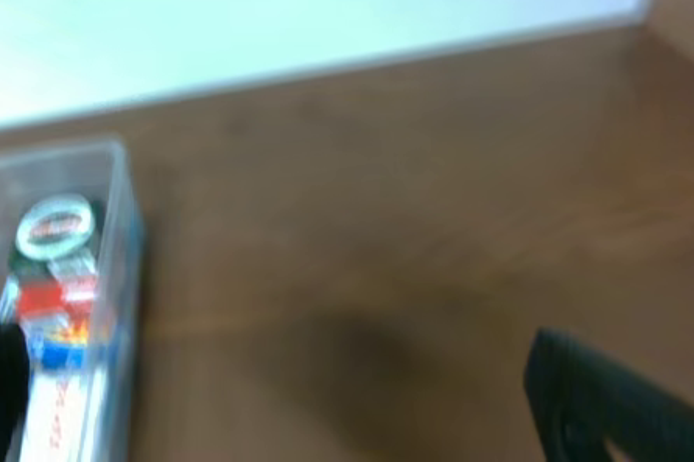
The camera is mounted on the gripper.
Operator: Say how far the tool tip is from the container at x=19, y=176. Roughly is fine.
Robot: 39 cm
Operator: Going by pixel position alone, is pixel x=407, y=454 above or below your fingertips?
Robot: below
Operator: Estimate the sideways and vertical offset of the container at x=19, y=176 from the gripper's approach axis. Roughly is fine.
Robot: left by 22 cm and down by 10 cm
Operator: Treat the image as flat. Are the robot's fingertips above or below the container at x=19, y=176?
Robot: below
